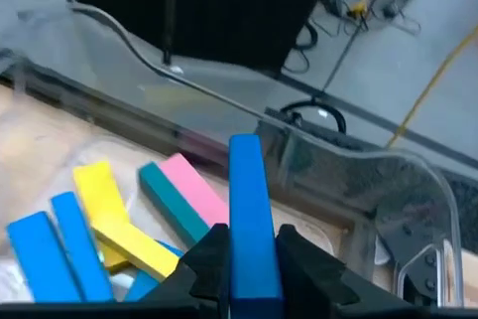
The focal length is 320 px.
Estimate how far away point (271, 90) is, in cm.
149.4
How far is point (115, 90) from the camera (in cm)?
26.5
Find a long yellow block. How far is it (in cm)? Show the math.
Position in the image: (119, 234)
Edges: (126, 256), (142, 233)
Span in pixels = √((142 - 126)² + (256 - 233)²) = 28 px
Physical span ≈ 1.7 cm
Depth = focal length · physical span / span in pixels = 320 · 1.7 / 28 = 19.4 cm
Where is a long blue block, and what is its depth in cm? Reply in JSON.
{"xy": [256, 283], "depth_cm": 8.7}
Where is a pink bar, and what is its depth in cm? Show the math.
Position in the image: (198, 194)
Edges: (186, 200), (205, 182)
Span in pixels = √((205 - 186)² + (200 - 182)²) = 26 px
Physical span ≈ 2.0 cm
Depth = focal length · physical span / span in pixels = 320 · 2.0 / 26 = 24.6 cm
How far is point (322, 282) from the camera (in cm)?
6.7
